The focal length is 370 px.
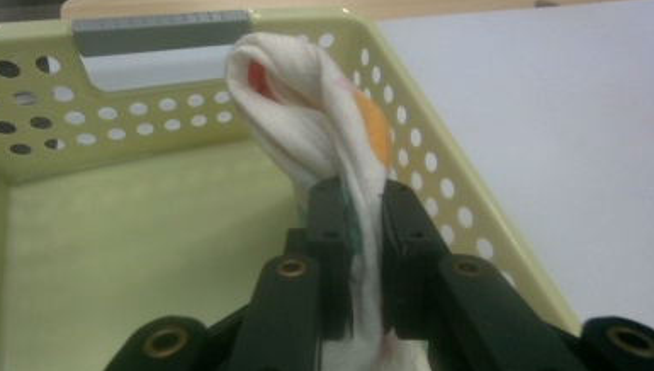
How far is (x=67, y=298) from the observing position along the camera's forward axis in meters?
0.173

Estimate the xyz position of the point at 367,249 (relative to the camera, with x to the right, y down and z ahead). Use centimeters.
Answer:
(1.0, 1.6, 9.0)

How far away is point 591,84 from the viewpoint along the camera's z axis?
36.0cm

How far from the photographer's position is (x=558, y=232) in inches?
9.96

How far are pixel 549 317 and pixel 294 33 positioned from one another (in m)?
0.172

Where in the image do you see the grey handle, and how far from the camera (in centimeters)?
(158, 29), 16.8 centimeters

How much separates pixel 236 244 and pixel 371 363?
133 millimetres

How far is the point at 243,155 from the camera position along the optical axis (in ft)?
0.769

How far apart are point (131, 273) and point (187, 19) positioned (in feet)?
0.419

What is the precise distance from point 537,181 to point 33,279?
31.9 cm

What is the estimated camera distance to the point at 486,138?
0.290 meters

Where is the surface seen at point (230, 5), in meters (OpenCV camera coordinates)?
(-0.092, -0.170, 0.349)

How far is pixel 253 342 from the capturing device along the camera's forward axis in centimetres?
5.3

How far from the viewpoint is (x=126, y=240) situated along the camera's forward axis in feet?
0.633

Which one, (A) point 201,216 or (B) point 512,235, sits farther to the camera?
(A) point 201,216

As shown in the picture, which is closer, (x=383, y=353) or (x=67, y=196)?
(x=383, y=353)

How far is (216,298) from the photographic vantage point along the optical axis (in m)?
0.186

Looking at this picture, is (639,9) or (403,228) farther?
(639,9)

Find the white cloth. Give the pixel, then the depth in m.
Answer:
(320, 128), 0.111 m
